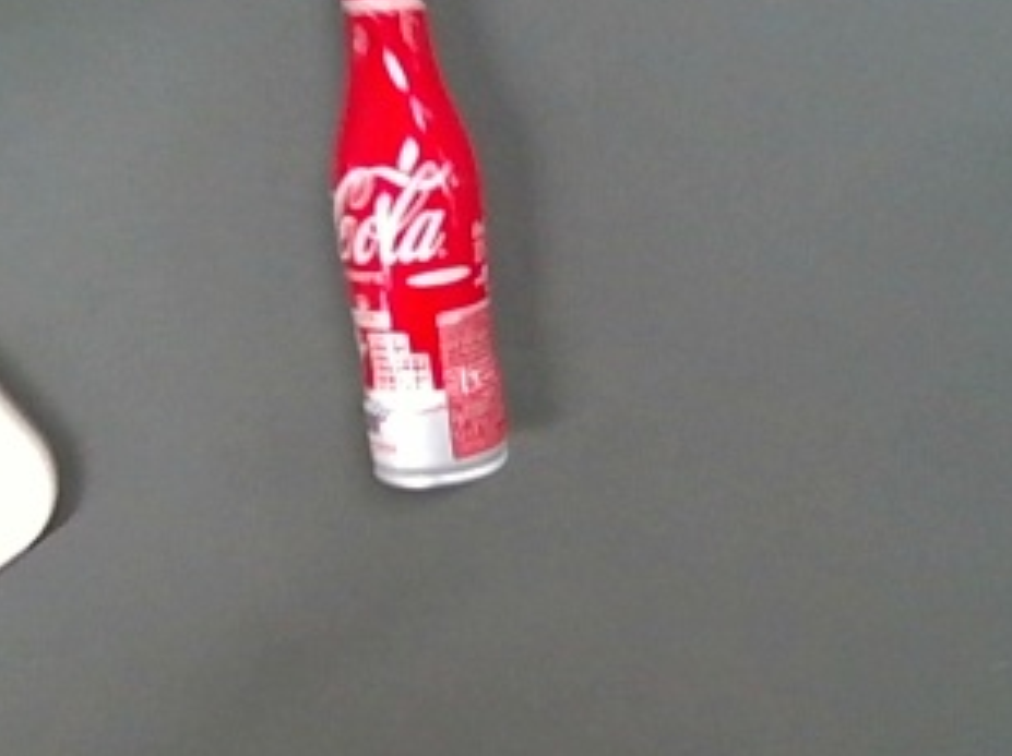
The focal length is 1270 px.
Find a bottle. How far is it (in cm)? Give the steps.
Location: (411, 217)
Edge pixels: (334, 220), (481, 204)
Span in pixels = √((481 - 334)² + (220 - 204)²) = 148 px
Physical span ≈ 5.1 cm
Depth = focal length × physical span / span in pixels = 1270 × 5.1 / 148 = 43.8 cm
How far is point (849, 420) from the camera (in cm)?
50.6
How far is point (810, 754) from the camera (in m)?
0.559
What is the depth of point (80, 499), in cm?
51.0
